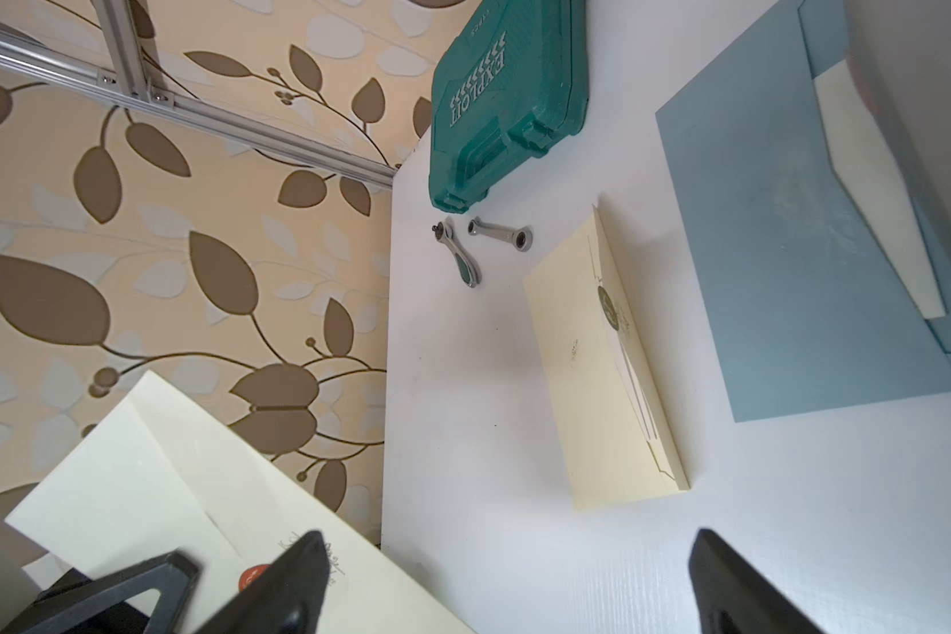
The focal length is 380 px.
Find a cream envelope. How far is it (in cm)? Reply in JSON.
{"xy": [622, 459], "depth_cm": 29.4}
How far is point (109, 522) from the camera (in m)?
0.192
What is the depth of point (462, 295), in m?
0.518
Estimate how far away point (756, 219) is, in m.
0.228
